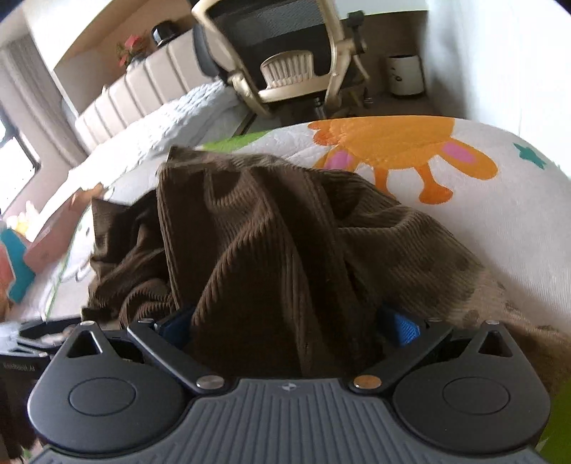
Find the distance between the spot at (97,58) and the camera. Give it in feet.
4.4
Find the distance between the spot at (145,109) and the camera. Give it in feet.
4.2
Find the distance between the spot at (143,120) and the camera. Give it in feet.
4.0
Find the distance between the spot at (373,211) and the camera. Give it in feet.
0.5
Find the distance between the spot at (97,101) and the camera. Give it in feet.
4.0
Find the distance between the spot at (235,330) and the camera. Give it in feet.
0.4
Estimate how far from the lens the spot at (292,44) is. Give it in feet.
2.5
